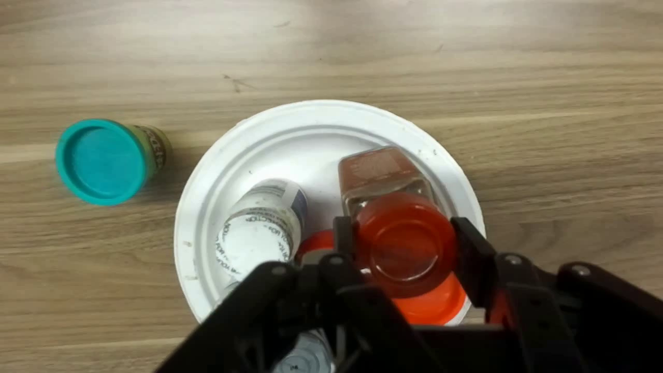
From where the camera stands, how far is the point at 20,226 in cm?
28.7

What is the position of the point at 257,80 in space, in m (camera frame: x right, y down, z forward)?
(-0.052, -0.074, 0.260)

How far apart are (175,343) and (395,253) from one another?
9.42 inches

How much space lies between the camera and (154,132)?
0.847 ft

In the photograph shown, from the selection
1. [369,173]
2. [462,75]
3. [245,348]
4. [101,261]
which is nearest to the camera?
[245,348]

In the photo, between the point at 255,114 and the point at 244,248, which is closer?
the point at 244,248

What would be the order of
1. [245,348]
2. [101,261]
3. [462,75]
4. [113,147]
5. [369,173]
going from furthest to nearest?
[101,261] → [462,75] → [113,147] → [369,173] → [245,348]

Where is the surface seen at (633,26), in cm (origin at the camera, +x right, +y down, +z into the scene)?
(19.6, -10.7, 24.9)

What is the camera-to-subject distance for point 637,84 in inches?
10.14

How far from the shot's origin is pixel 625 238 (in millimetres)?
283

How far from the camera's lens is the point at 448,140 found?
268 mm

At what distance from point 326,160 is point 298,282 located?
0.157 meters

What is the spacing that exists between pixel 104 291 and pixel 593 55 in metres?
0.395

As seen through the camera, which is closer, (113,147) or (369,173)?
(369,173)

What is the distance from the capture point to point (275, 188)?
0.785 ft

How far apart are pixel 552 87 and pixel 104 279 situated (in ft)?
1.175

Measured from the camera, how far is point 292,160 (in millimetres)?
269

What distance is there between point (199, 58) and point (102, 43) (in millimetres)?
66

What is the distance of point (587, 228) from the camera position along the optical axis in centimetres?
28.2

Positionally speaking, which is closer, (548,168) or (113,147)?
(113,147)

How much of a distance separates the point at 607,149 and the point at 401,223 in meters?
0.207

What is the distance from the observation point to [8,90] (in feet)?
0.867

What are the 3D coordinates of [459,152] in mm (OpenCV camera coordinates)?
(90, -26, 270)
